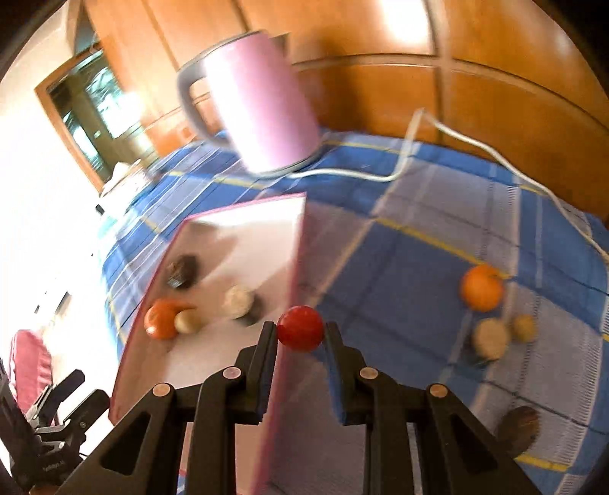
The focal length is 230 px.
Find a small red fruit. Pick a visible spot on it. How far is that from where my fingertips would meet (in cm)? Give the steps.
Where the fingertips would meet: at (301, 330), depth ≈ 12.9 cm
Small red fruit: at (301, 328), depth ≈ 11.6 cm
Ahead = object depth − fingertip depth = 11.6 − 12.9 = -1.3 cm
Right of the fingertips ≈ 0.0 cm
Down from the fingertips ≈ -0.5 cm
Straight-line distance = √(ahead² + right² + down²) = √((-1.3)² + 0.0² + (-0.5)²) = 1.4 cm
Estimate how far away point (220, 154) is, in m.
0.53
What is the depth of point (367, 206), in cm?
25.6
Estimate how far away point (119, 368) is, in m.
0.18
